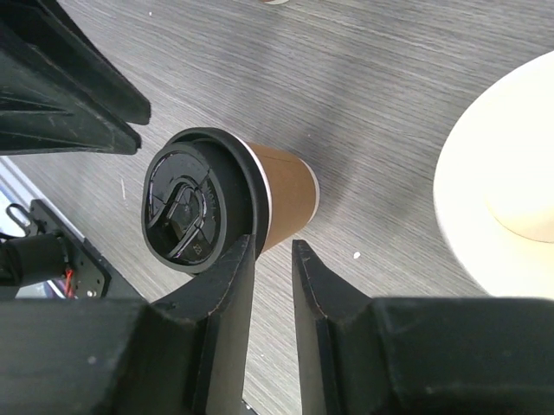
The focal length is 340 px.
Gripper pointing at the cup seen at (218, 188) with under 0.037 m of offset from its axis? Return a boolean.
True
